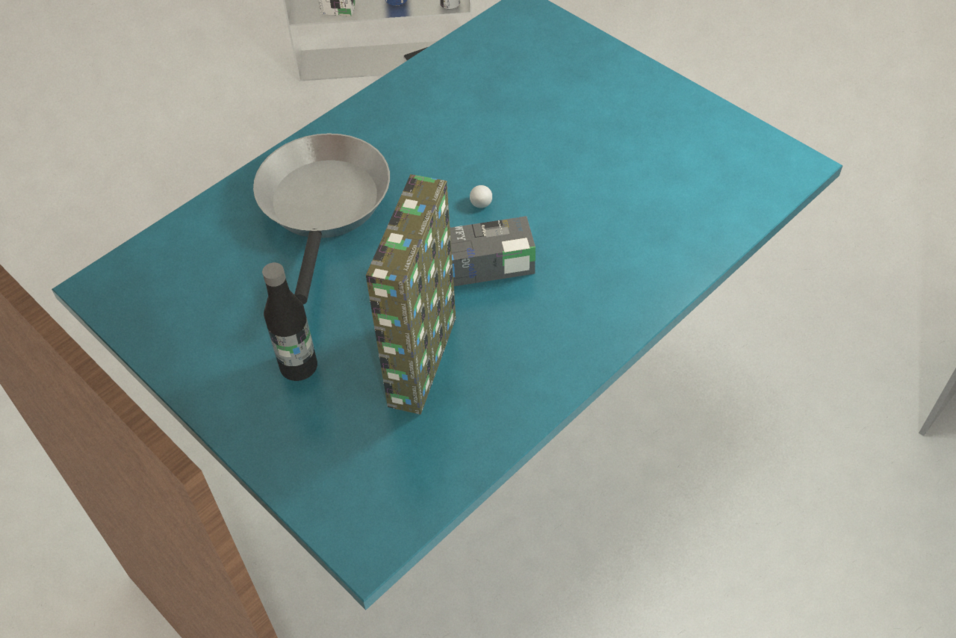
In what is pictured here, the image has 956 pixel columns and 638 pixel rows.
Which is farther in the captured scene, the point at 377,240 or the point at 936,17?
the point at 936,17

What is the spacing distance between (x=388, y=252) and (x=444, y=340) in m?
0.305

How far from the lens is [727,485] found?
258.7 centimetres

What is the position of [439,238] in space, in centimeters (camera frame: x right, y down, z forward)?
(-5.5, -11.4, 152.1)

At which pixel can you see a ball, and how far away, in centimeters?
[481,196], 186.3 centimeters

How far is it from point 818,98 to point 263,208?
2211 millimetres

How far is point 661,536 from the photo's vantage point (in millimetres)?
2511

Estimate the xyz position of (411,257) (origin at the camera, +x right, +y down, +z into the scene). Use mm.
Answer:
(-87, -81, 1408)

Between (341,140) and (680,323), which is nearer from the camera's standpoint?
(341,140)

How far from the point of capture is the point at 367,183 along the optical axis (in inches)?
76.06

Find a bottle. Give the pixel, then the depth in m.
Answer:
[287, 326], 1.567 m

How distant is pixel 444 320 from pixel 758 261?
1610 millimetres

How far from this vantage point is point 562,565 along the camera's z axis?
2.472 meters

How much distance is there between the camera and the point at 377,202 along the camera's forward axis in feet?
6.165

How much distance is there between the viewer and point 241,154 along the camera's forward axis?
333.7 cm

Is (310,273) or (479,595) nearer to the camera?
(310,273)

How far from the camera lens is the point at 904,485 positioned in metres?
2.577

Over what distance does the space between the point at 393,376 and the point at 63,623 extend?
1.317 m

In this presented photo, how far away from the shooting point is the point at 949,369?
2.779 m
